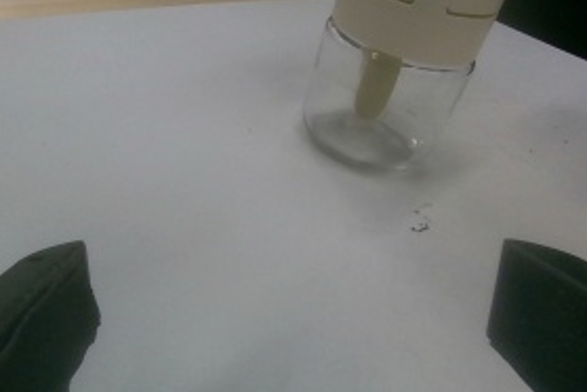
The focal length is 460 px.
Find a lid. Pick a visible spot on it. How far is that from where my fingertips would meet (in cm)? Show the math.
Where the fingertips would meet: at (285, 262), depth ≈ 11.4 cm
Lid: at (421, 20), depth ≈ 20.8 cm
Forward = object depth - fingertip depth = 20.8 - 11.4 = 9.4 cm
Right of the fingertips ≈ 7.1 cm
Down from the fingertips ≈ -10.4 cm
Distance = sqrt(forward^2 + right^2 + down^2) = sqrt(9.4^2 + 7.1^2 + (-10.4)^2) = 15.7 cm
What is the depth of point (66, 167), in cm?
22.8
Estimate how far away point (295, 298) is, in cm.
19.5
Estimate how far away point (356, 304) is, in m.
0.20
